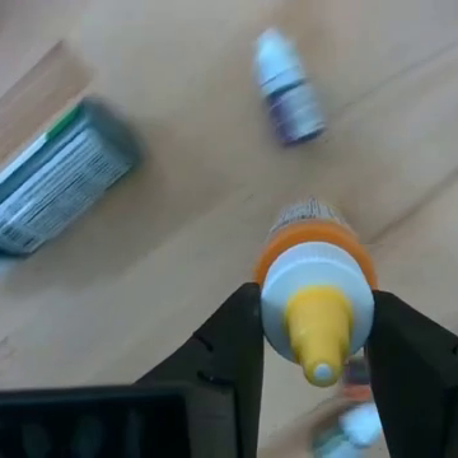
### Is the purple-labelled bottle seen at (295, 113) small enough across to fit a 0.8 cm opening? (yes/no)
no

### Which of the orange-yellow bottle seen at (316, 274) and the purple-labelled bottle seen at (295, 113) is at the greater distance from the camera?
purple-labelled bottle

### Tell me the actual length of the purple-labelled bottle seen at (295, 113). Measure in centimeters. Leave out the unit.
4.9

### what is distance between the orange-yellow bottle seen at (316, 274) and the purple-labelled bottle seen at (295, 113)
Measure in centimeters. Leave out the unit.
9.7

